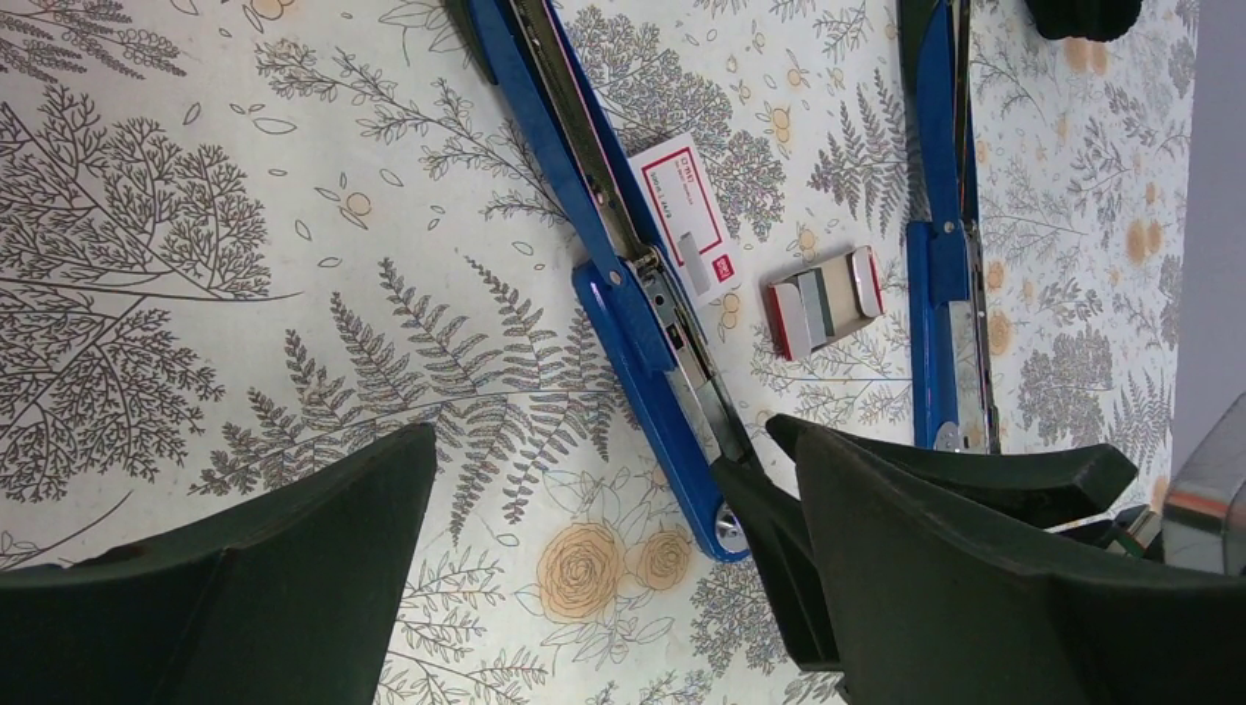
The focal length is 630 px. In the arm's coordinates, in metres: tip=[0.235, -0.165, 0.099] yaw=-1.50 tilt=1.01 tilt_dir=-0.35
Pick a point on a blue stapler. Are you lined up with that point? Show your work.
Blue stapler: at (634, 300)
Spot straight below the gripper: (479, 412)
Error right in the image ≈ 0.048 m
Error up in the image ≈ 0.042 m
Image right, in the arm's axes = (cos(yaw), sin(yaw)) = (cos(-1.50), sin(-1.50)) = (0.071, -0.997)
Image up, in the arm's axes = (-sin(yaw), cos(yaw)) = (0.997, 0.071)
Move = error right × image right + error up × image up = 0.048 × (0.071, -0.997) + 0.042 × (0.997, 0.071) = (0.045, -0.045) m
New position = tip + move = (0.235, -0.165) + (0.045, -0.045) = (0.280, -0.210) m
Length of the move = √(0.045² + (-0.045)²) = 0.064 m
Lined up (within 0.02 m)? 0.064 ≥ 0.02, so no
